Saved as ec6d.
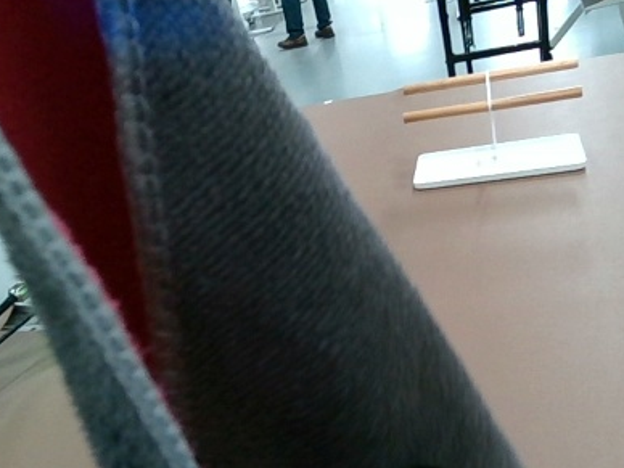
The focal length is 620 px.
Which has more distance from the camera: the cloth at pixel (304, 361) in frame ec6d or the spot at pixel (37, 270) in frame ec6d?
cloth at pixel (304, 361) in frame ec6d

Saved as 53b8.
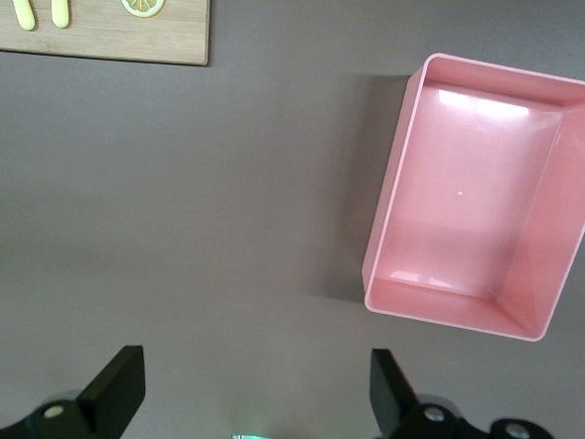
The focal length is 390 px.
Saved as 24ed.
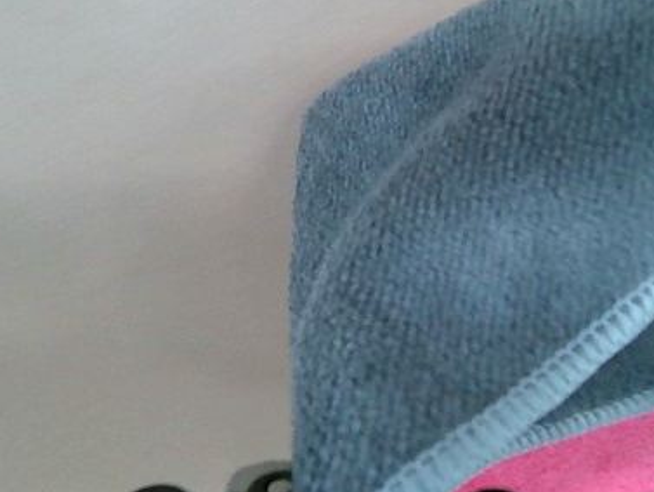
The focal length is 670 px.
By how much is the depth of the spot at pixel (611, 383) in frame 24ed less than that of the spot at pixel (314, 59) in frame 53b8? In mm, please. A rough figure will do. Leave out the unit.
345

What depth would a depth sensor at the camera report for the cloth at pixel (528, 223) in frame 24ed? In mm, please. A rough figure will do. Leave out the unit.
119

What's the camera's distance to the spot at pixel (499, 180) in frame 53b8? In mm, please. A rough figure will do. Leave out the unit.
555

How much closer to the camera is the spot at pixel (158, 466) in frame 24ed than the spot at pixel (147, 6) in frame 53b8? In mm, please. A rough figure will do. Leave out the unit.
247

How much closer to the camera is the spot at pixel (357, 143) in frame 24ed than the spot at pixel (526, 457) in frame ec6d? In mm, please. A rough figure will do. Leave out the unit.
286

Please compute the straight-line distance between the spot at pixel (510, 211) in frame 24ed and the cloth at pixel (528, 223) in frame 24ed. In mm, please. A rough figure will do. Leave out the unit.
4

